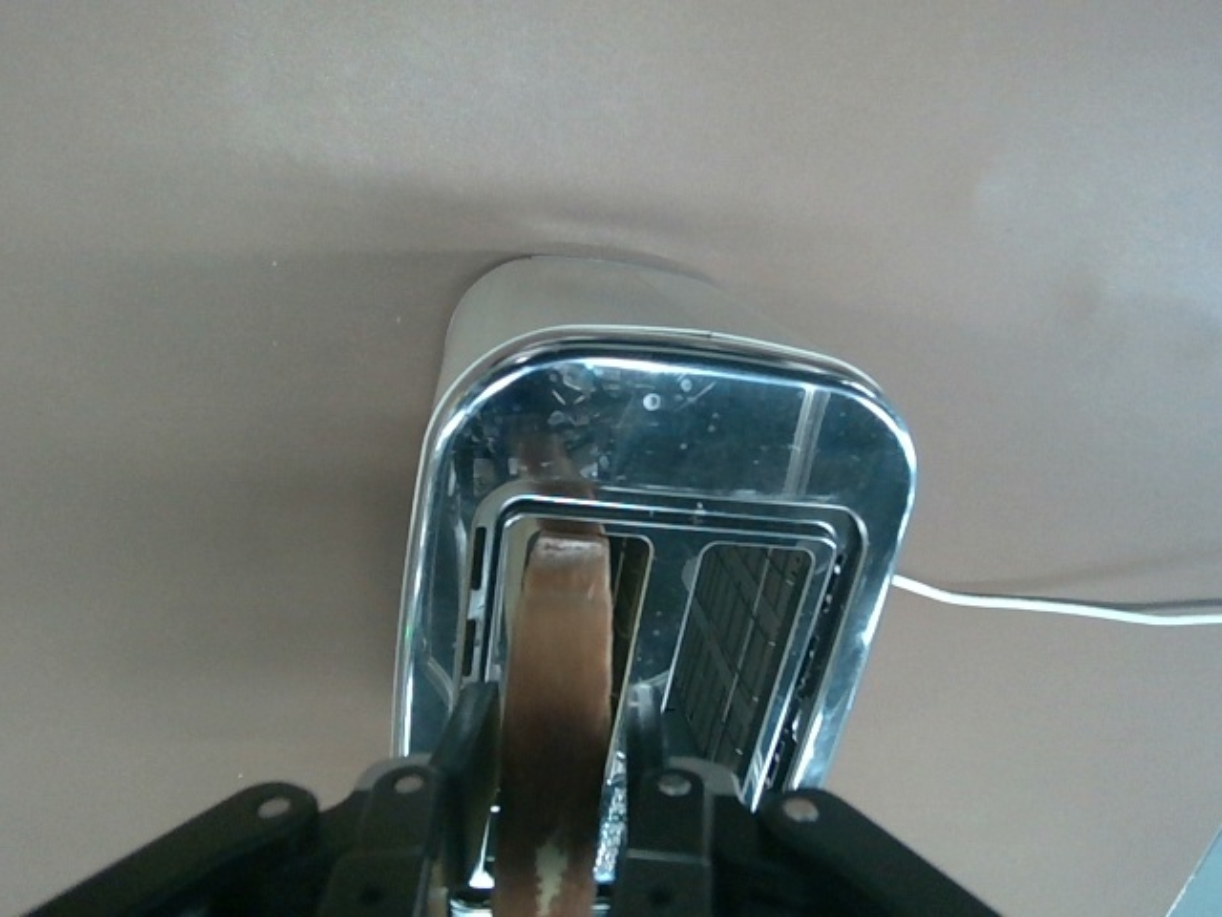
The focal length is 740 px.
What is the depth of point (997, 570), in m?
0.480
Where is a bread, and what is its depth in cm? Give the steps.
Pixel: (556, 709)
Edge pixels: (503, 719), (610, 724)
Size in pixels = √((610 - 503)² + (724 - 719)²) = 107 px
Actual size ≈ 2.0 cm
Depth = focal length × actual size / size in pixels = 740 × 2.0 / 107 = 13.8 cm
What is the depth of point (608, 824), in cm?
19.1
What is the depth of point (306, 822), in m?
0.108
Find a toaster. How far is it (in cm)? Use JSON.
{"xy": [841, 575], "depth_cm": 23.5}
